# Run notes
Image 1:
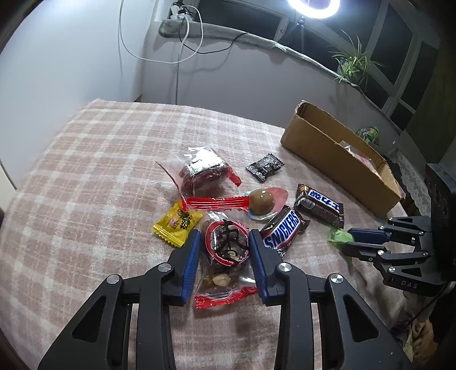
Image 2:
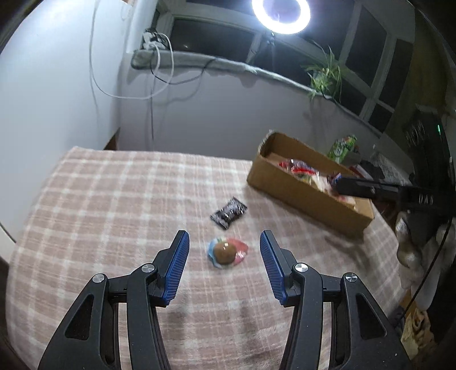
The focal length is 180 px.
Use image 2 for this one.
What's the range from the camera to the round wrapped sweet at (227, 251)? 18.9 centimetres
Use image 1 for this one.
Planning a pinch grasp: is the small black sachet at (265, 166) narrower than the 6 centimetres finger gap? yes
